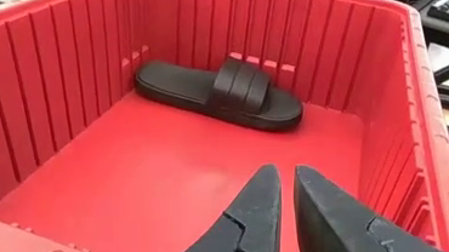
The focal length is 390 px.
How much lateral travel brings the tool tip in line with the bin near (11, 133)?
left by 27.1 cm
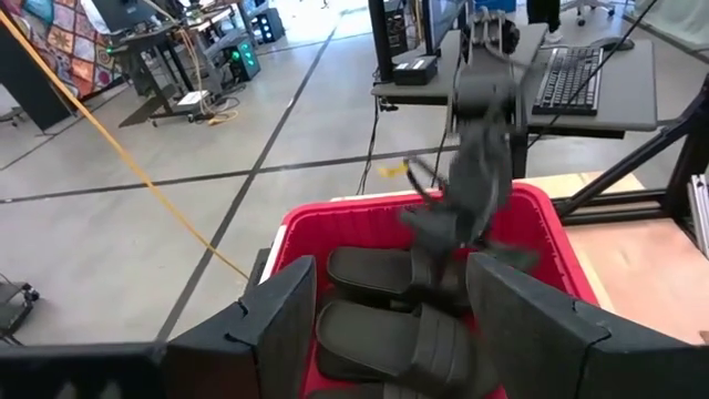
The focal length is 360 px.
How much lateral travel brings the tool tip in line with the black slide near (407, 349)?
right by 5.9 cm
